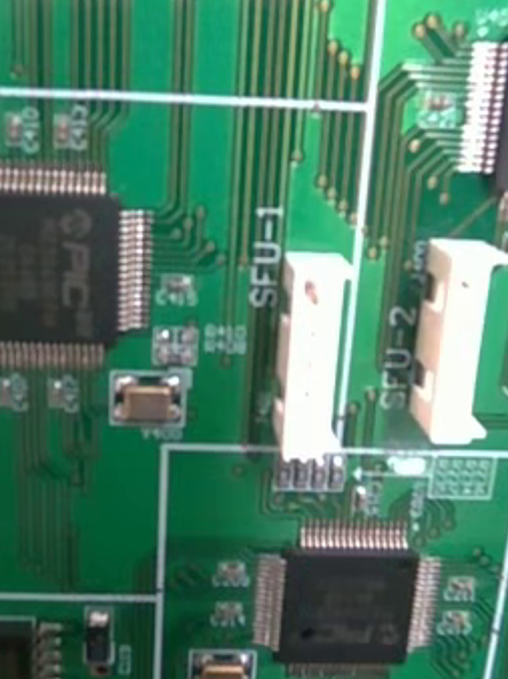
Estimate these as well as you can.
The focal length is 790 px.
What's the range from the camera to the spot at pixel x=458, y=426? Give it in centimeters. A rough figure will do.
5

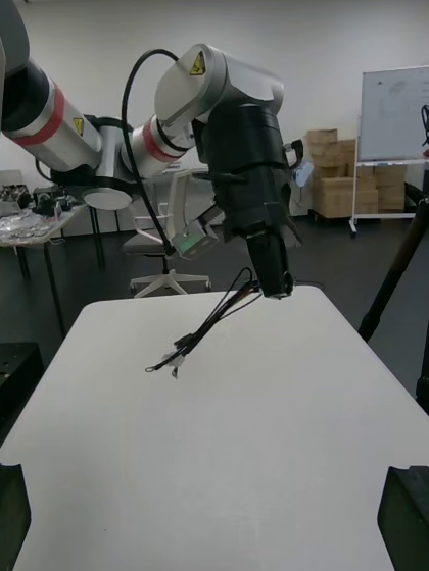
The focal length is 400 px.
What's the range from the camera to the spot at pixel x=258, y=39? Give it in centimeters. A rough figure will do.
455

